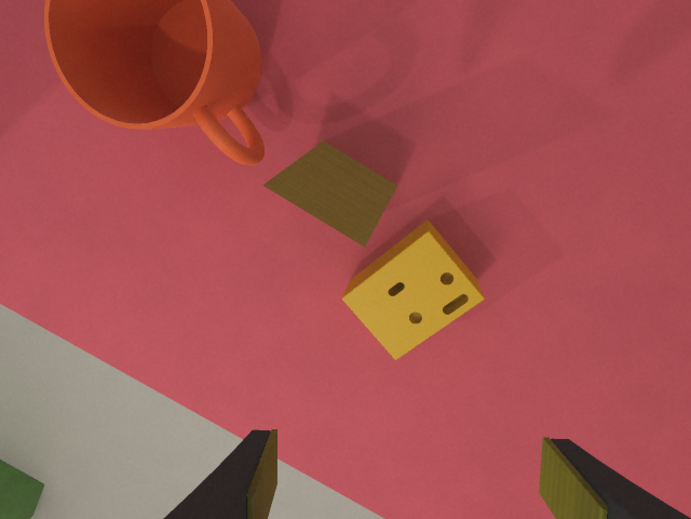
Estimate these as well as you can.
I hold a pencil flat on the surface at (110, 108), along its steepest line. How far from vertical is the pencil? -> 1°
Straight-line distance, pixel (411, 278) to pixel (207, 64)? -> 7 inches
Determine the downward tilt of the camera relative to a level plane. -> 72°
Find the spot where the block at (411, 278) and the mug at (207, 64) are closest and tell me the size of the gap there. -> 4 inches
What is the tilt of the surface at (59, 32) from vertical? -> 1°
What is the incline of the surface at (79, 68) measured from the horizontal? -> 88°
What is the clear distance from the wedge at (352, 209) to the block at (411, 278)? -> 1 inch
